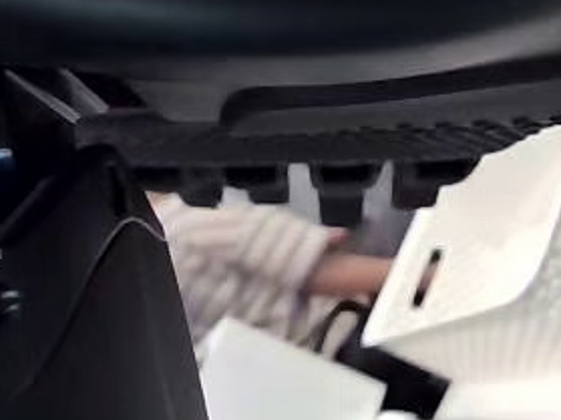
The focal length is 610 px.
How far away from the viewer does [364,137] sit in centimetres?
7.8

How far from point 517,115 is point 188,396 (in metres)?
0.053

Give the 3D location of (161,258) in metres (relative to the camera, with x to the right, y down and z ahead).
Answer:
(-0.015, 0.006, 0.077)

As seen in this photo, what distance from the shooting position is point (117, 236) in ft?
0.220

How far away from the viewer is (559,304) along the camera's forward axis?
0.513m

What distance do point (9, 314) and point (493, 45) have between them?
0.167 feet

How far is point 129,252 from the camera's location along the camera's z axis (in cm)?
6.9

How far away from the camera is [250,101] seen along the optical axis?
0.216ft

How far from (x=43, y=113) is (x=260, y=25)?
0.027 meters

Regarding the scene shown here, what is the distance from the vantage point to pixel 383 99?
67 millimetres

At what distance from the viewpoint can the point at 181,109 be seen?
0.066 metres

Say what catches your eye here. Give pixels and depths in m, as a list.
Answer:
- white baskets (531, 286): 0.506 m

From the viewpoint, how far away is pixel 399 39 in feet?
0.183

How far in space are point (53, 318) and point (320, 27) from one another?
36 millimetres

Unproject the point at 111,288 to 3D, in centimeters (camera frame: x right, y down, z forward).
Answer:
(-1.8, 0.9, 6.5)
